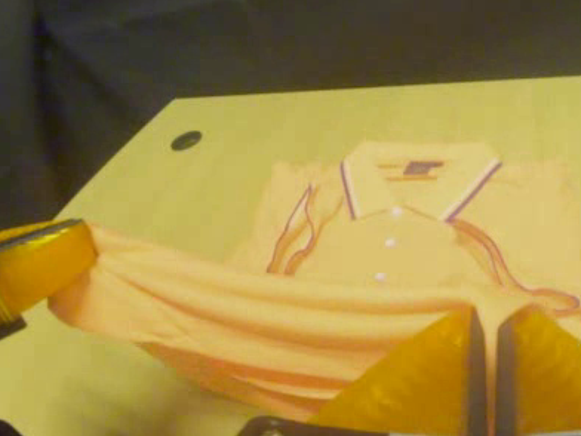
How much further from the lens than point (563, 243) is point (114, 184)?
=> Estimated 339 millimetres.
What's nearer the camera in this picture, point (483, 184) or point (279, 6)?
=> Going with point (483, 184).
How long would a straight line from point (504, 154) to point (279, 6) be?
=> I'd say 431 millimetres.
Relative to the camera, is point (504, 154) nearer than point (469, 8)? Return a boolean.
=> True
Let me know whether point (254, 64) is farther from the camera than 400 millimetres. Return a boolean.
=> True
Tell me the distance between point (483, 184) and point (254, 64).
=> Straight line: 481 millimetres.
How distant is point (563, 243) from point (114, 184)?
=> approx 588 millimetres
